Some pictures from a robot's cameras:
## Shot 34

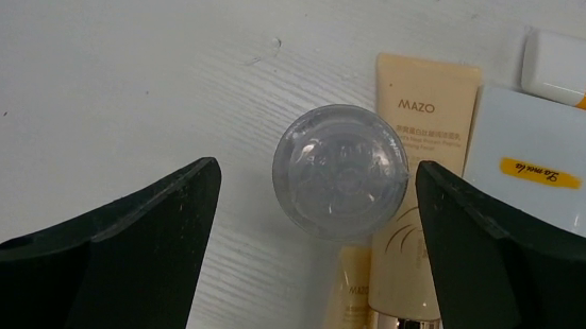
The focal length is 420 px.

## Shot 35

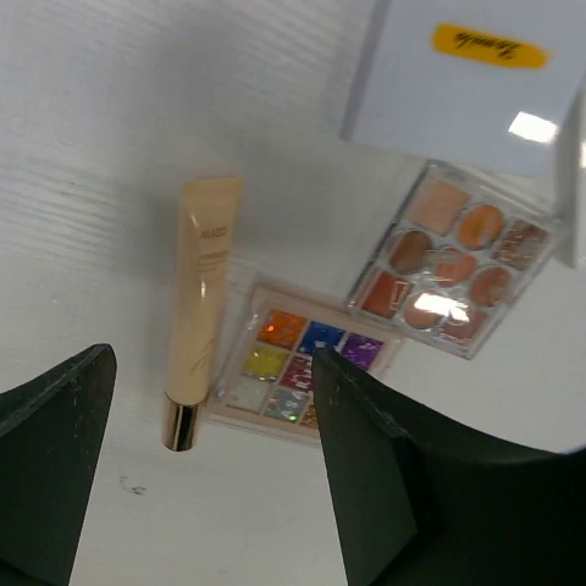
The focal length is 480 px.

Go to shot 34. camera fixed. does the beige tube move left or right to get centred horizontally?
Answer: Left.
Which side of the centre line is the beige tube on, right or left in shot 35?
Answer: Left.
